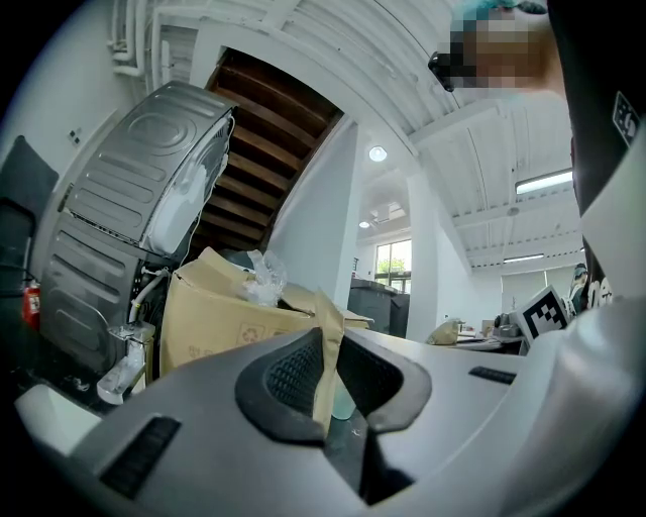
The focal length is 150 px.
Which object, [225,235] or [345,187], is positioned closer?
[345,187]

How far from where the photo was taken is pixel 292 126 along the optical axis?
3.913ft

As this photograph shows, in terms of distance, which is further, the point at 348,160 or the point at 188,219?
the point at 348,160

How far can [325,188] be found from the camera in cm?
119.2

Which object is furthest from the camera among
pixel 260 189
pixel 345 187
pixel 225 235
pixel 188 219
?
pixel 225 235

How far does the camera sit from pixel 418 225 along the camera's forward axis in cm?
134.1

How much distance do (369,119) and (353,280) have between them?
1394 mm

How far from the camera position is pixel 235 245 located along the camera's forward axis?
6.272ft

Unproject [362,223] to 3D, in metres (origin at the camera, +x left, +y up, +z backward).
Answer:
(-0.967, 0.824, -3.760)

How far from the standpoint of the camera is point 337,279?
2.417ft

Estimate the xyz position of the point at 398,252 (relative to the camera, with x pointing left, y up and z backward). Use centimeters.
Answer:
(-180.8, 7.8, -354.6)

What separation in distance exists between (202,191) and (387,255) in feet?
12.476

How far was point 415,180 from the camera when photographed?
1.487 metres

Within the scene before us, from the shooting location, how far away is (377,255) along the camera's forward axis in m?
3.960

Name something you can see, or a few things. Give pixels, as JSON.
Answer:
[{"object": "tan paper strip", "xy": [326, 332]}]

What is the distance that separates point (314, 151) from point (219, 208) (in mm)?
1245

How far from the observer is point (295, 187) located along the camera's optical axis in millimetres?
1557

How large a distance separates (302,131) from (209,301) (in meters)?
1.661
